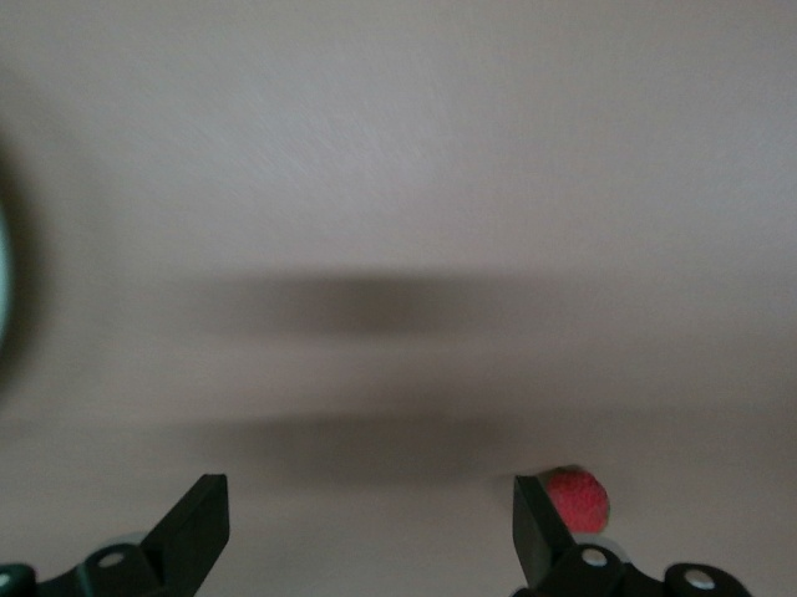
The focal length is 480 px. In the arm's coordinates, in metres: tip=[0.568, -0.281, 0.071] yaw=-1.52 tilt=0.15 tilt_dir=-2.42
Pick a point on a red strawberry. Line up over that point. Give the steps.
Red strawberry: at (579, 498)
Going straight down, the gripper lands at: (366, 397)
Error right in the picture ≈ 0.104 m
Error up in the picture ≈ -0.051 m
Picture right, in the arm's axes = (cos(yaw), sin(yaw)) = (cos(-1.52), sin(-1.52)) = (0.051, -0.999)
Picture up, in the arm's axes = (-sin(yaw), cos(yaw)) = (0.999, 0.051)
Move = error right × picture right + error up × picture up = 0.104 × (0.051, -0.999) + (-0.051) × (0.999, 0.051) = (-0.046, -0.106) m
New position = tip + move = (0.568, -0.281) + (-0.046, -0.106) = (0.522, -0.387) m
Length of the move = √((-0.046)² + (-0.106)²) = 0.116 m
Already lined up (within 0.02 m)? 0.116 ≥ 0.02, so no
